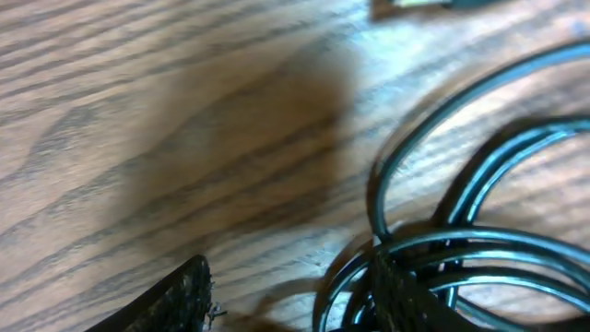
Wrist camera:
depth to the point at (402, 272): 8.1 cm
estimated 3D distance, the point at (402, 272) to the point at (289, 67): 6.5 cm
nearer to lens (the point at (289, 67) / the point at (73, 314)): the point at (289, 67)
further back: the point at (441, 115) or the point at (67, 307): the point at (67, 307)
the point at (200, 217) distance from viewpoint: 9.9 cm
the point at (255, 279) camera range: 10.5 cm
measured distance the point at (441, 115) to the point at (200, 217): 8.1 cm
